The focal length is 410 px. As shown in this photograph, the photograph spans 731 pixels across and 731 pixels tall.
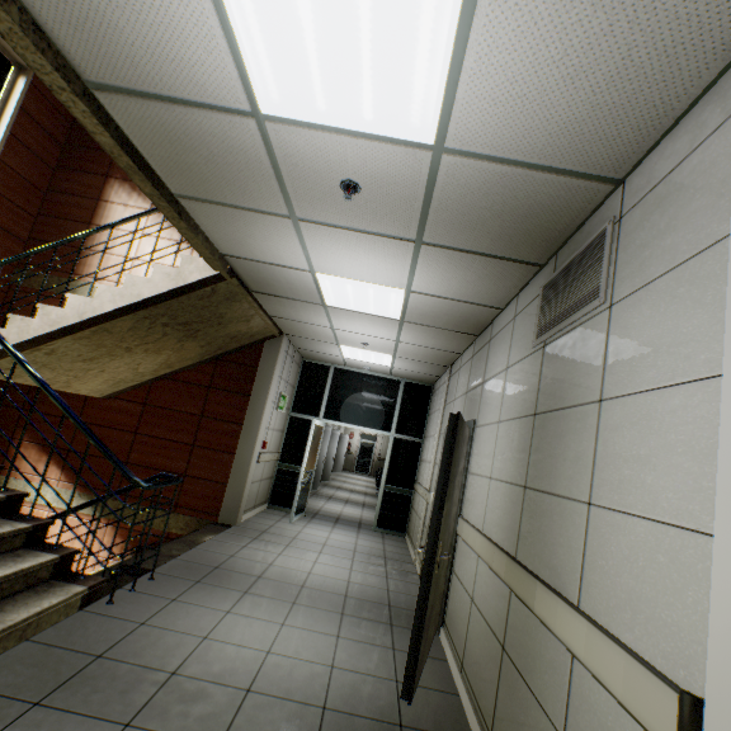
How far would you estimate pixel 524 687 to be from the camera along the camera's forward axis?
2066 mm

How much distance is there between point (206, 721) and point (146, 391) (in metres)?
5.82

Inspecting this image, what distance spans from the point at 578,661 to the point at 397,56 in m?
2.67

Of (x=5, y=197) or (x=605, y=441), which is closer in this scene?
(x=605, y=441)

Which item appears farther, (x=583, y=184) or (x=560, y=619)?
(x=583, y=184)

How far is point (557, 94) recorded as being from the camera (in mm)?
1749

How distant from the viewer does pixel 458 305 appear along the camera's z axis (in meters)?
4.25

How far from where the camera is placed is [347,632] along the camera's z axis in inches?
143

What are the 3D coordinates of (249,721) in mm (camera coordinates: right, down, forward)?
(-668, 2061, 2321)

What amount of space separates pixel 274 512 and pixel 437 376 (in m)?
4.30

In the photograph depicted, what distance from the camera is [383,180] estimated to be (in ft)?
8.41

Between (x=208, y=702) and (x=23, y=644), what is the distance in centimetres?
130

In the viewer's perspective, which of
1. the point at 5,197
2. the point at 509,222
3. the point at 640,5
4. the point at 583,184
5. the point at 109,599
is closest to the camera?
the point at 640,5

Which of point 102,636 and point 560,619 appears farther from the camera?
point 102,636

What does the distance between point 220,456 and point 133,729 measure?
489 cm

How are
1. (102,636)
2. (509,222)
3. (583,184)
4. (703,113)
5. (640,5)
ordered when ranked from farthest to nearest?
1. (102,636)
2. (509,222)
3. (583,184)
4. (703,113)
5. (640,5)

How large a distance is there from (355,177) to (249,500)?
6.18 meters

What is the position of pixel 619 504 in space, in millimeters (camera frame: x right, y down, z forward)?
(1034, 565, 1605)

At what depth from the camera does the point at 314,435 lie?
8151 millimetres

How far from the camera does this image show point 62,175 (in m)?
7.97

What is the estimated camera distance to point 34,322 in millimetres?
4514

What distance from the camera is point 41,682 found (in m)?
2.33

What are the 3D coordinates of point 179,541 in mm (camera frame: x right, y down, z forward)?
(-2392, 2276, 5264)
